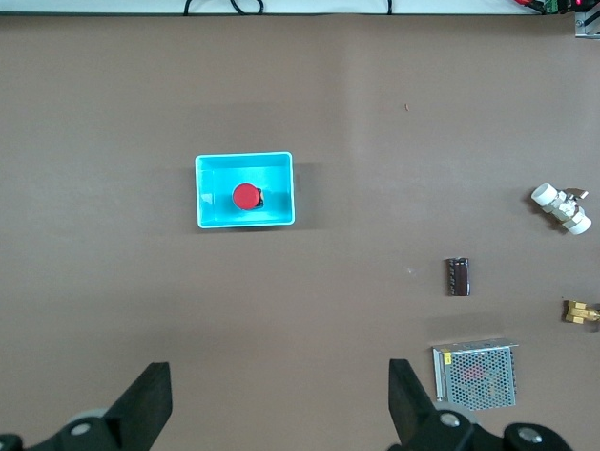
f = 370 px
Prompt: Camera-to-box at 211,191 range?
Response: Around 61 cm.

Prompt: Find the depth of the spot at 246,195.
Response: Around 54 cm.

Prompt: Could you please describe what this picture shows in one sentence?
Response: A brown surface seen from above holds a blue tray with a red-topped item inside, a perforated metal box, a white fitting, a dark cylindrical part and a brass-coloured piece, with black gripper fingers at the bottom edge.

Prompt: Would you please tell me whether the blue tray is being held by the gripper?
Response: No, the blue tray is not being held by the gripper.

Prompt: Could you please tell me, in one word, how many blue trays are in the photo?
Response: One

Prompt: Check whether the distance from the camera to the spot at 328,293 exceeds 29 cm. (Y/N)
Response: Y.

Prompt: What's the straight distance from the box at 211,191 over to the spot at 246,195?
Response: Around 10 cm.

